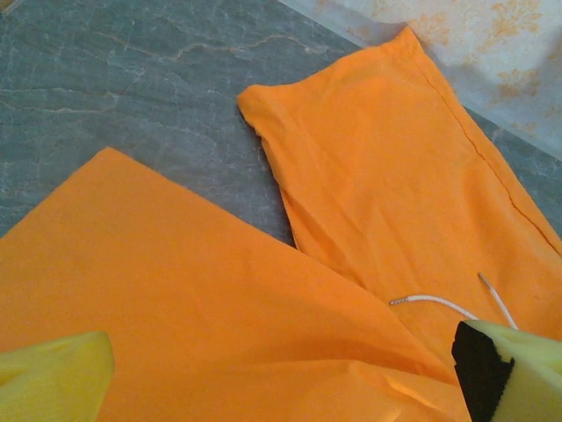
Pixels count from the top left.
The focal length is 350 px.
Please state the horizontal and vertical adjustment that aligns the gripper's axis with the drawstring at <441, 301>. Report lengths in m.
Shift 0.160 m to the right and 0.157 m down.
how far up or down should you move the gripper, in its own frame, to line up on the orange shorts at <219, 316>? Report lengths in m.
You'd move 0.117 m down.
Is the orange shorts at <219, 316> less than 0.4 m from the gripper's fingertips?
Yes
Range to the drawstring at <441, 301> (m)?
I'd estimate 0.343 m.
